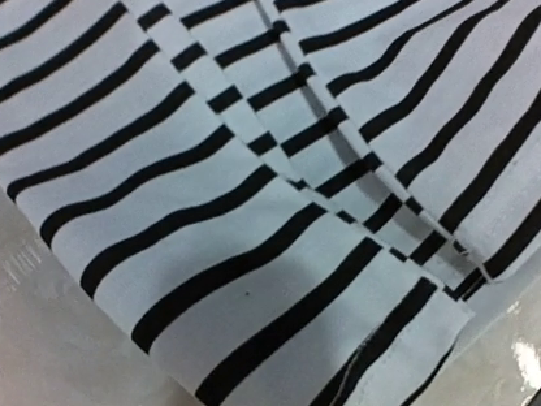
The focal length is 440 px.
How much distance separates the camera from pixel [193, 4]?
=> 14.3cm
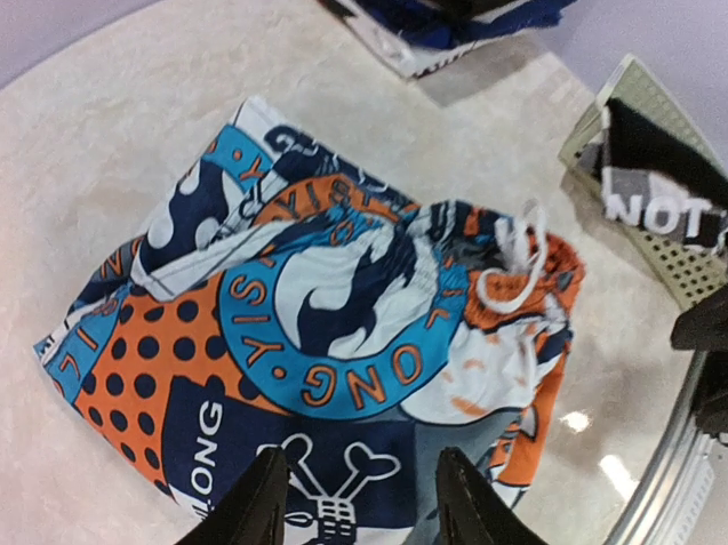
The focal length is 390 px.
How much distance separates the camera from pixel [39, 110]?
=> 24.5cm
